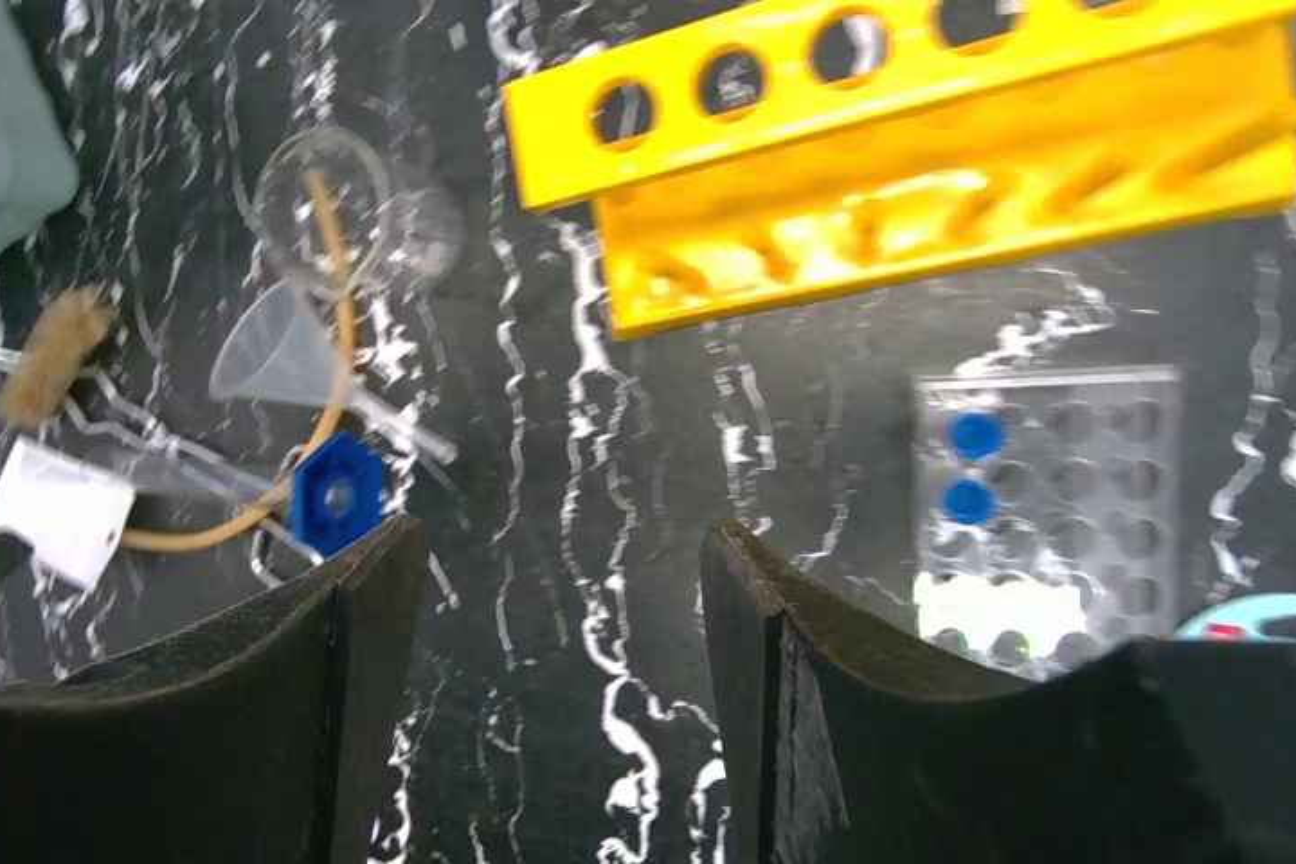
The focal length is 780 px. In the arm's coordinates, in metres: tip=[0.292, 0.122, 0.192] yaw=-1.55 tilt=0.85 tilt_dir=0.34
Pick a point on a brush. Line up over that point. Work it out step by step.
Brush: pixel (74, 319)
Spot straight below the gripper: (724, 450)
Error right in the picture ≈ -0.326 m
Error up in the picture ≈ 0.062 m
Picture right, in the arm's axes = (cos(yaw), sin(yaw)) = (cos(-1.55), sin(-1.55)) = (0.021, -1.000)
Picture up, in the arm's axes = (-sin(yaw), cos(yaw)) = (1.000, 0.021)
Move = error right × picture right + error up × picture up = -0.326 × (0.021, -1.000) + 0.062 × (1.000, 0.021) = (0.055, 0.327) m
Goal = tip + move = (0.292, 0.122) + (0.055, 0.327) = (0.347, 0.449) m
Distance to move = √(0.055² + 0.327²) = 0.332 m
Lined up before the move (within 0.02 m)? 0.332 ≥ 0.02, so no
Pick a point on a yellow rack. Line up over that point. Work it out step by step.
Yellow rack: pixel (1098, 126)
Spot straight below the gripper: (724, 450)
Error right in the picture ≈ 0.126 m
Error up in the picture ≈ 0.111 m
Picture right, in the arm's axes = (cos(yaw), sin(yaw)) = (cos(-1.55), sin(-1.55)) = (0.021, -1.000)
Picture up, in the arm's axes = (-sin(yaw), cos(yaw)) = (1.000, 0.021)
Move = error right × picture right + error up × picture up = 0.126 × (0.021, -1.000) + 0.111 × (1.000, 0.021) = (0.114, -0.124) m
Goal = tip + move = (0.292, 0.122) + (0.114, -0.124) = (0.406, -0.002) m
Distance to move = √(0.114² + (-0.124)²) = 0.168 m
Lined up before the move (within 0.02 m)? 0.168 ≥ 0.02, so no
